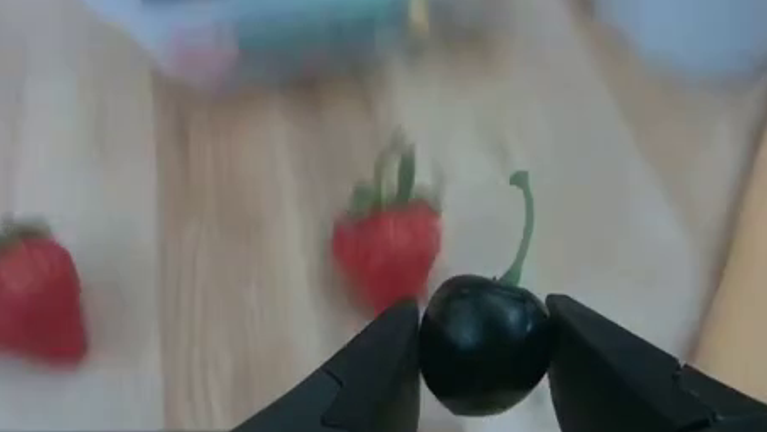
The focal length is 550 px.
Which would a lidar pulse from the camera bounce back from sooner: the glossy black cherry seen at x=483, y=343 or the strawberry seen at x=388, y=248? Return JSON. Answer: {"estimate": "the glossy black cherry"}
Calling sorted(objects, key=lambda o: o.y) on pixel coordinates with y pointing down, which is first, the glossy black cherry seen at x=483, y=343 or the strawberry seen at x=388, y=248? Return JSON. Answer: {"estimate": "the strawberry"}
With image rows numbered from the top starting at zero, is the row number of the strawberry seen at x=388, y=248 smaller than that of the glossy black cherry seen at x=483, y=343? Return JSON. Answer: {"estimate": "yes"}
